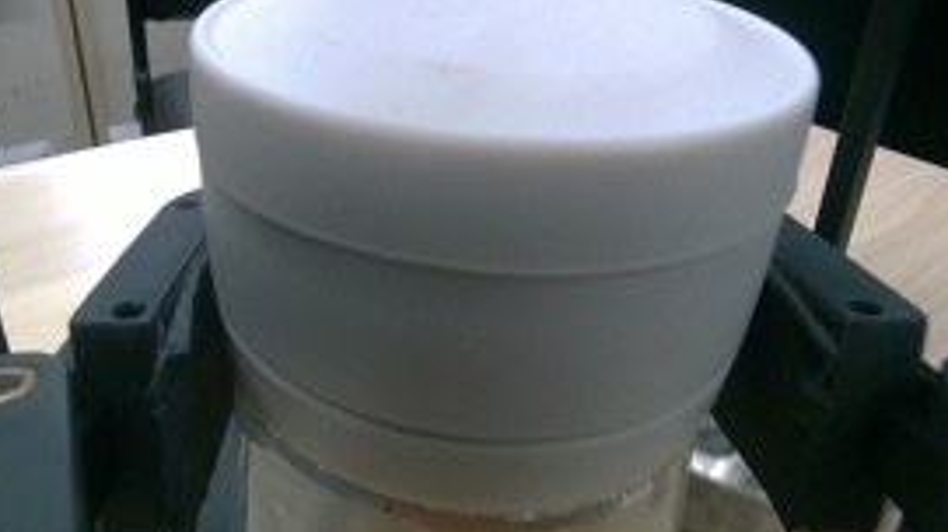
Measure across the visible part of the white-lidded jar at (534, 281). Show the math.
Real size ≈ 5.1 cm
Endpoints: (215, 281), (760, 281)
Apparent size = 760 − 215 = 545 px
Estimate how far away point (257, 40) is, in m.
0.068
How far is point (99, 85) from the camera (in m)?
1.608
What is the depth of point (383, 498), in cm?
7.2
